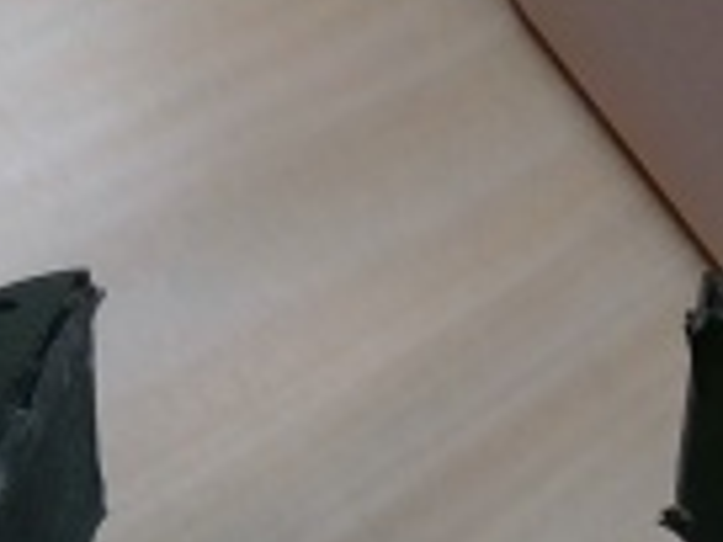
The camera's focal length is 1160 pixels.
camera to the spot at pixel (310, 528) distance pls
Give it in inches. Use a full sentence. Seen from the camera, the spot at pixel (310, 528) lies at a depth of 5.9 inches.
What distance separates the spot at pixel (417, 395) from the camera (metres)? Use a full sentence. The estimated depth of the spot at pixel (417, 395) from the camera is 0.166 metres.
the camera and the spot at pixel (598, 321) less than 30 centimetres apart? yep
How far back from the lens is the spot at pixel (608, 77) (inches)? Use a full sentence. From the viewpoint of this photo, the spot at pixel (608, 77) is 7.6 inches away.
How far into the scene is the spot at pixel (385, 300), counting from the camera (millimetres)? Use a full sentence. The depth of the spot at pixel (385, 300) is 171 millimetres.
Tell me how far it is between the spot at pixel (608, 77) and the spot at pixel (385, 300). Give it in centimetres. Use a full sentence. The real-world distance between the spot at pixel (608, 77) and the spot at pixel (385, 300) is approximately 5.6 centimetres.
